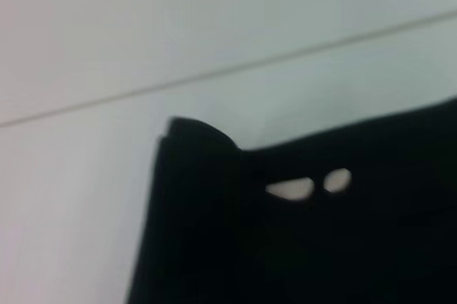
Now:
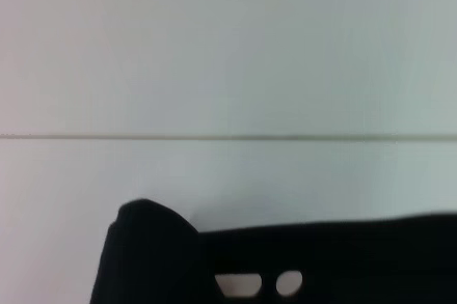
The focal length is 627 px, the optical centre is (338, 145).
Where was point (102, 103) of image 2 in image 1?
[170, 51]
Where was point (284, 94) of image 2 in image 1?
[334, 3]
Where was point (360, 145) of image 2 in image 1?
[416, 33]
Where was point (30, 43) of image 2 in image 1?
[101, 12]
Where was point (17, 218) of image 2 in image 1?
[111, 168]
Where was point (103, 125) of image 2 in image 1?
[173, 70]
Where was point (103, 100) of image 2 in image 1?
[170, 48]
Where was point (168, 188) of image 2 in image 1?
[239, 114]
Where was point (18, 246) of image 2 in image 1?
[116, 192]
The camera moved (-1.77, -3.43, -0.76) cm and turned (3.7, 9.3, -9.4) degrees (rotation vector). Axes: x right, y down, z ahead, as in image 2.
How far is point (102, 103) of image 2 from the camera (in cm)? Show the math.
Same point in image 1: (170, 51)
Lens distortion: small
With the camera's turn undone = (170, 51) rotated by (-3.7, -9.3, 9.4) degrees = (73, 52)
Parallax in y = 52 − 103 = -51 px
Pixels from centre = 52 − 145 = -93 px
Depth = (focal length × move down − pixels from centre × move ahead) ÷ parallax = (627 × (-3.43) − (-93) × (-0.76)) ÷ (-51) = (-2150.61 − 70.68) ÷ (-51) = -2221.29 ÷ (-51) = 43.6 cm
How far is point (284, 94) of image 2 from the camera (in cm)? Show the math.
Same point in image 1: (334, 3)
Lens distortion: small
With the camera's turn undone = (334, 3) rotated by (-3.7, -9.3, 9.4) degrees = (252, 36)
Parallax in y = 36 − 94 = -58 px
Pixels from centre = 36 − 145 = -109 px
Depth = (focal length × move down − pixels from centre × move ahead) ÷ parallax = (627 × (-3.43) − (-109) × (-0.76)) ÷ (-58) = (-2150.61 − 82.84) ÷ (-58) = -2233.45 ÷ (-58) = 38.5 cm
